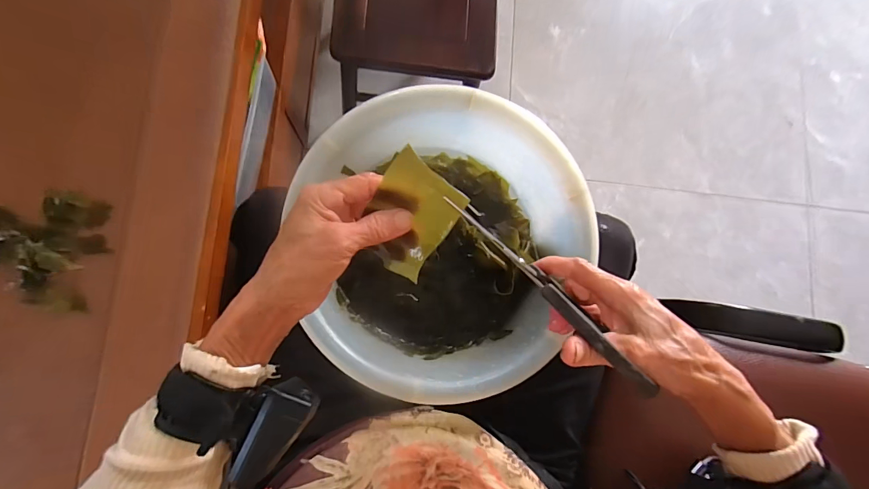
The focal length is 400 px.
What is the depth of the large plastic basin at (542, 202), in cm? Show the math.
Endpoints: (440, 83), (440, 405)
Physical size: about 36.6 cm
Apparent size = 405 - 83 = 322 px
Distance from the camera = focal length * physical size / apparent size = 400 * 36.6 / 322 = 45.5 cm
